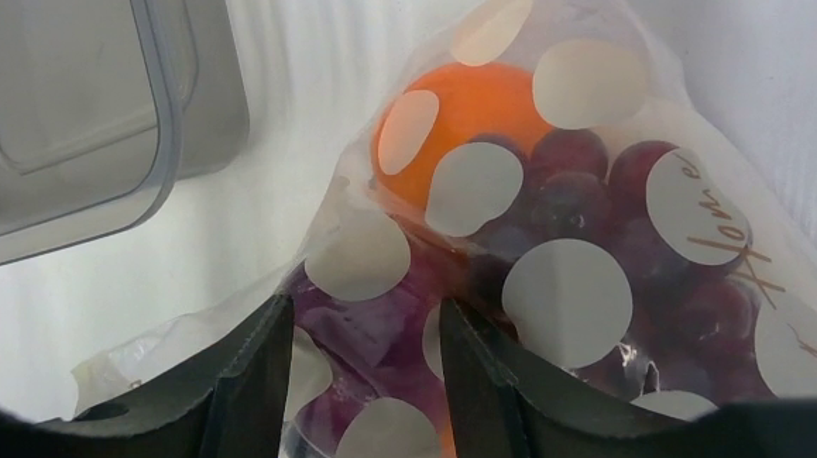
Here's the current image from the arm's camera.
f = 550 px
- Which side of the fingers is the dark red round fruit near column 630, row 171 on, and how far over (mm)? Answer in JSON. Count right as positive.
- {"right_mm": 66}
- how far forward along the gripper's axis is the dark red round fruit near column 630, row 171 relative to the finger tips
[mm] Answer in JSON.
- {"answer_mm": 19}
